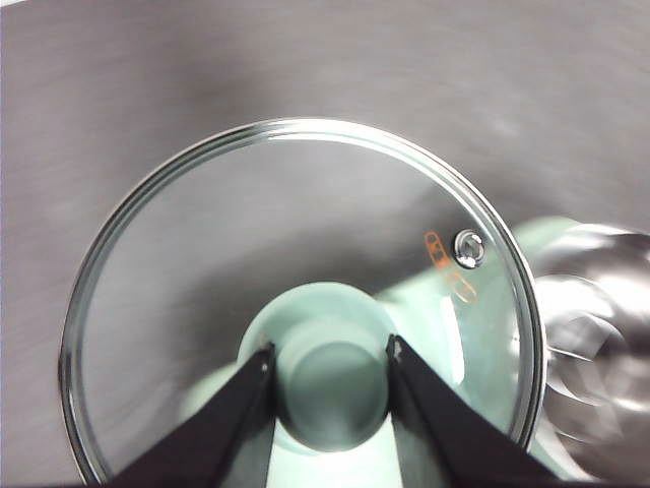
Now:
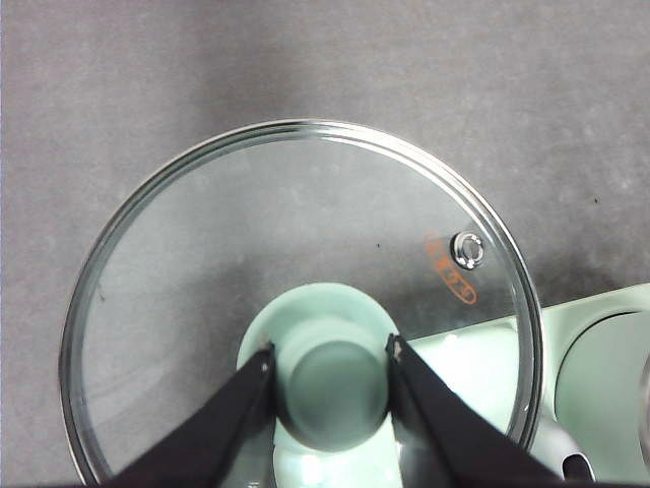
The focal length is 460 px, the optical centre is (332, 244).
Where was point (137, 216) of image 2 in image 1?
moved
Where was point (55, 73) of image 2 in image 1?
out of view
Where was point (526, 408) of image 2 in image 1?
moved
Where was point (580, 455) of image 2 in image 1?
hidden
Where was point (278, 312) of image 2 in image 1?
moved
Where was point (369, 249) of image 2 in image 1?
[250, 247]
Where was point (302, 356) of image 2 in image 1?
moved
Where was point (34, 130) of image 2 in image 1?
out of view
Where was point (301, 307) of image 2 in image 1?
moved
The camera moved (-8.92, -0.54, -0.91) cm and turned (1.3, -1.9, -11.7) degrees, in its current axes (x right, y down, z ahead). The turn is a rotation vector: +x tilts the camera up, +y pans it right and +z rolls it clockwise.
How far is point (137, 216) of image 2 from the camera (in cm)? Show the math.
Same point in image 1: it moved, so can't triangulate
Estimated depth: about 14.3 cm
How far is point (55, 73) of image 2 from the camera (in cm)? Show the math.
Same point in image 1: out of view, so can't triangulate
Estimated depth: about 40.2 cm
